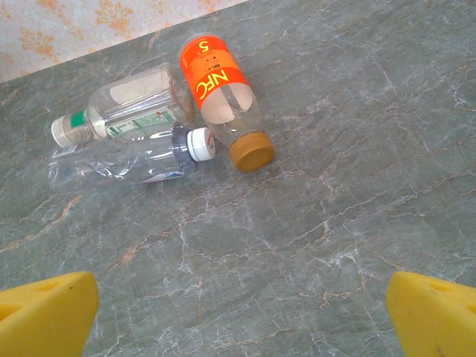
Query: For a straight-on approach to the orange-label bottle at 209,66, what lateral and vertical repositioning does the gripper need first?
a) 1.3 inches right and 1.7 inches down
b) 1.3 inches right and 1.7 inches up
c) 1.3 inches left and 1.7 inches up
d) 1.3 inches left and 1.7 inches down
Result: c) 1.3 inches left and 1.7 inches up
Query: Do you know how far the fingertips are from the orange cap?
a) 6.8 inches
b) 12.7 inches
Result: a) 6.8 inches
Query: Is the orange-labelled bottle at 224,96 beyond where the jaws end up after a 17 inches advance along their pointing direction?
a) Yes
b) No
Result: b) No
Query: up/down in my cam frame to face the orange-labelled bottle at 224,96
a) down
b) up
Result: b) up
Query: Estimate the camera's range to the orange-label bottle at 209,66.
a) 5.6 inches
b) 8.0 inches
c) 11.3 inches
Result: c) 11.3 inches
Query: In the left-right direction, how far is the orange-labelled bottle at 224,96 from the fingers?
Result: 0.6 inches left.
